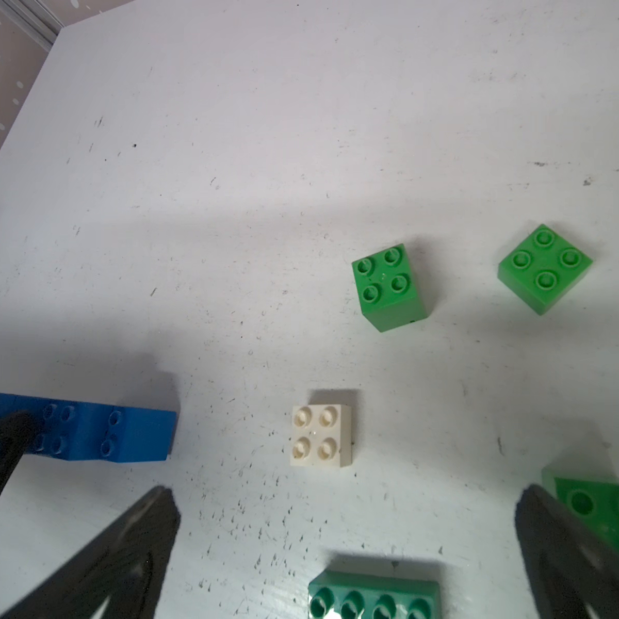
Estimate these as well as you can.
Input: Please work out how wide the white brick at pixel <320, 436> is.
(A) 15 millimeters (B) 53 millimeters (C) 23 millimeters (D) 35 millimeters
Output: (D) 35 millimeters
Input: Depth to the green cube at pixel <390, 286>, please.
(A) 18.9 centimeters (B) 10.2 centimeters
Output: (A) 18.9 centimeters
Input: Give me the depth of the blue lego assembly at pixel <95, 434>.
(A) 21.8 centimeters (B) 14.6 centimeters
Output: (A) 21.8 centimeters
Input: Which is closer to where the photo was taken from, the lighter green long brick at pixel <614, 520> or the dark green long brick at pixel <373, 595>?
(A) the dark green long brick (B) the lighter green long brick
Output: (B) the lighter green long brick
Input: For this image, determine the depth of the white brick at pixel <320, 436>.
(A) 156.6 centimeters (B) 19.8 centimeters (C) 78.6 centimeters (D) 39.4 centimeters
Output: (B) 19.8 centimeters
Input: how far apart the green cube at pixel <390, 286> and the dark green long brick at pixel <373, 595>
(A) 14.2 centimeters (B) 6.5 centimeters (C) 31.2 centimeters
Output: (A) 14.2 centimeters
